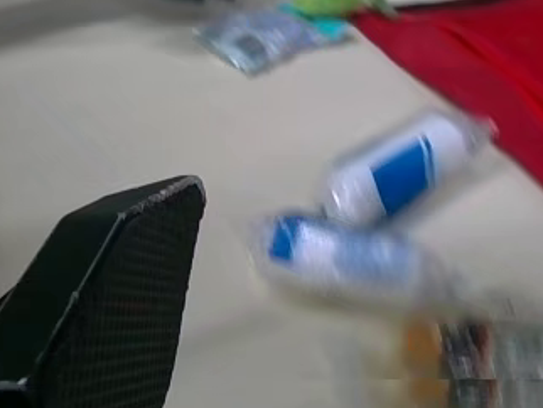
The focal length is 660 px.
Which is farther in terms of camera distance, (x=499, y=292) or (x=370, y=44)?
(x=370, y=44)

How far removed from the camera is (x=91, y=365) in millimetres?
68

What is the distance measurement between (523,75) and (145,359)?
37.2 cm

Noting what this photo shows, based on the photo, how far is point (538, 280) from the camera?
0.28 m

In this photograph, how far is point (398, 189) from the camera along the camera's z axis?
0.975 feet

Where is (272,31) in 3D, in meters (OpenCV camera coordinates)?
(0.002, -0.120, 0.454)

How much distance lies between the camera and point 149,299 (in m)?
0.08

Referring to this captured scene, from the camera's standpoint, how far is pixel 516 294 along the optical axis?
277mm

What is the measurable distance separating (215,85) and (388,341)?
22.8 centimetres

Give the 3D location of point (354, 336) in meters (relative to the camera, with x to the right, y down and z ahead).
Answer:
(0.034, 0.052, 0.265)

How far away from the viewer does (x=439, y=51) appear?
1.409 ft

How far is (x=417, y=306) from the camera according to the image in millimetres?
269

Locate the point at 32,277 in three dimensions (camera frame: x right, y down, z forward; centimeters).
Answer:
(-2.4, 0.7, 7.1)

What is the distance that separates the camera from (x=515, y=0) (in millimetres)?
505

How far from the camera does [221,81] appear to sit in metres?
0.43

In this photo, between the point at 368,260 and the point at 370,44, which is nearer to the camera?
the point at 368,260

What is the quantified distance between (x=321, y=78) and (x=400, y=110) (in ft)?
0.21

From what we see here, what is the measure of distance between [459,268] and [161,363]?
22.4cm

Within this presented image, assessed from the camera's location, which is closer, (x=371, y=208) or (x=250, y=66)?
(x=371, y=208)

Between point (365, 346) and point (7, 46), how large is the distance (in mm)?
341

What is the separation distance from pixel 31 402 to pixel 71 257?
0.64 inches
